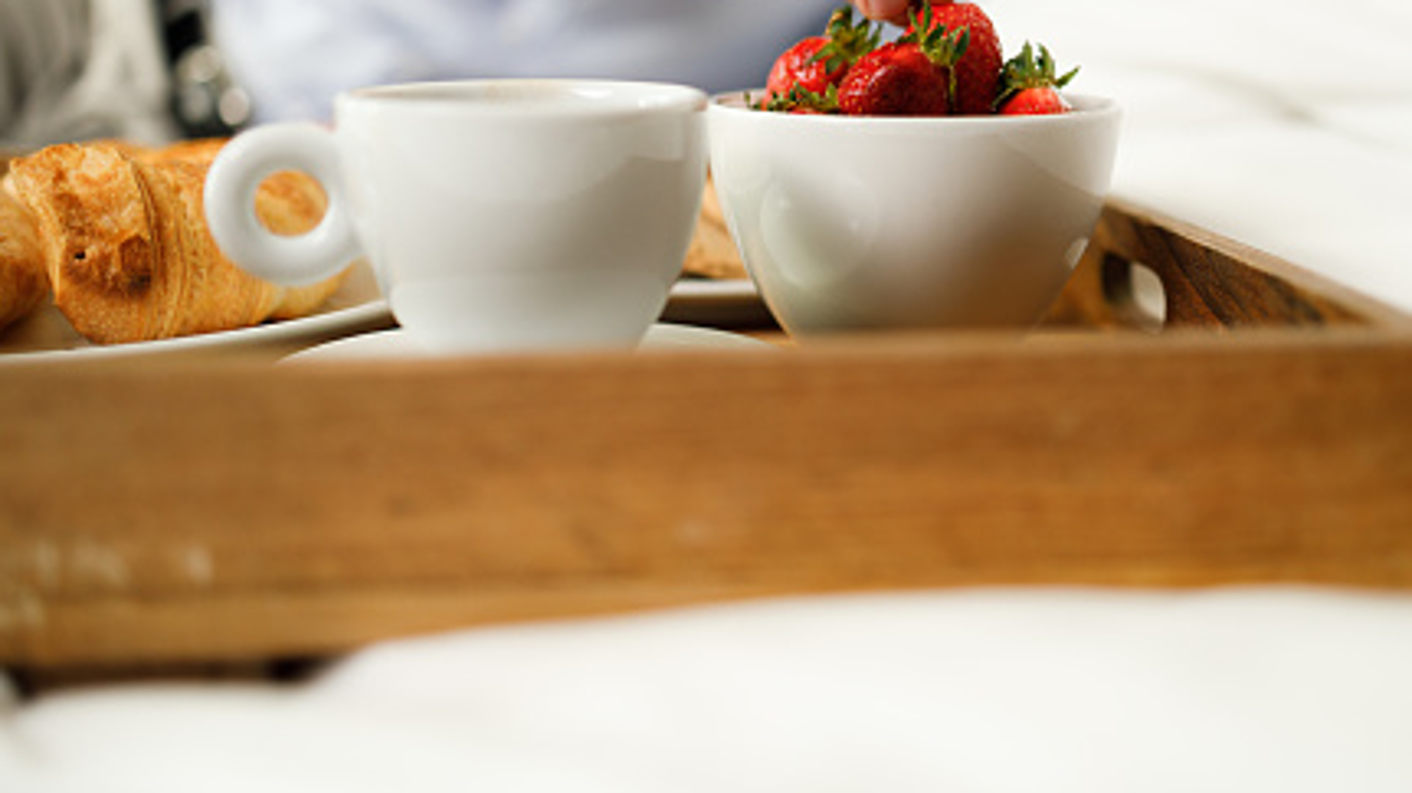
### distance from camera to the white bowl at (909, 211) (metres)? Round it.
0.48

### How far back from the lens is the white ceramic cup at (486, 204) (metres)? Round it.
0.44

### What is the depth value of the cup handle at (250, 227) (metres)? Round it.
0.47

### Find the depth of the croissant at (155, 240). I need it in metres. Round it.
0.52

### Tell me which of the strawberry at (823, 57) and point (466, 250) sits nearer to the lens.
point (466, 250)

